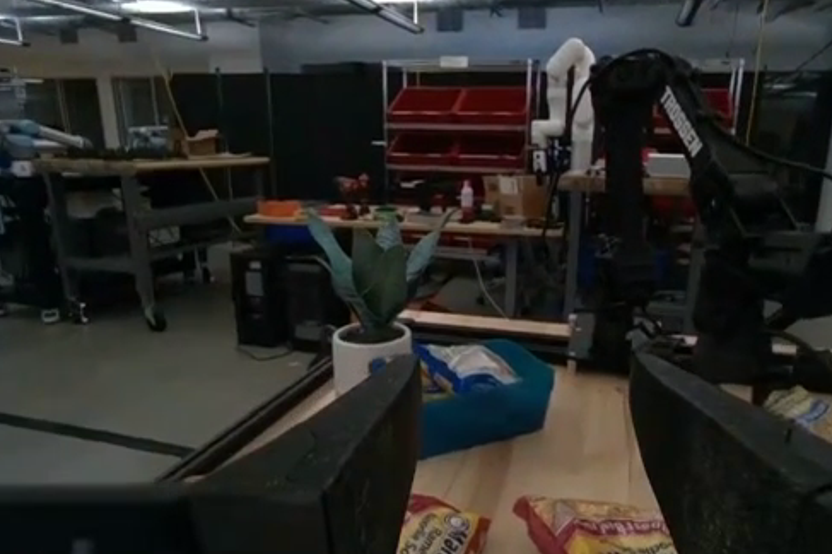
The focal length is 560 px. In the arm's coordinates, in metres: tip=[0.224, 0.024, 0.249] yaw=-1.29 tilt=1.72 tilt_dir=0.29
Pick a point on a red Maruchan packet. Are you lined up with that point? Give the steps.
Red Maruchan packet: pixel (602, 541)
Where the gripper would land if lowered vertically: below the picture
Gap right in the picture ≈ 0.080 m
Gap up in the picture ≈ 0.235 m
Picture right, in the arm's axes = (cos(yaw), sin(yaw)) = (cos(-1.29), sin(-1.29)) = (0.277, -0.961)
Picture up, in the arm's axes = (-sin(yaw), cos(yaw)) = (0.961, 0.277)
Move = gap right × picture right + gap up × picture up = 0.080 × (0.277, -0.961) + 0.235 × (0.961, 0.277) = (0.248, -0.012) m
New position = tip + move = (0.224, 0.024) + (0.248, -0.012) = (0.472, 0.012) m
Distance to move = √(0.248² + (-0.012)²) = 0.248 m
Lined up (within 0.02 m)? 0.248 ≥ 0.02, so no
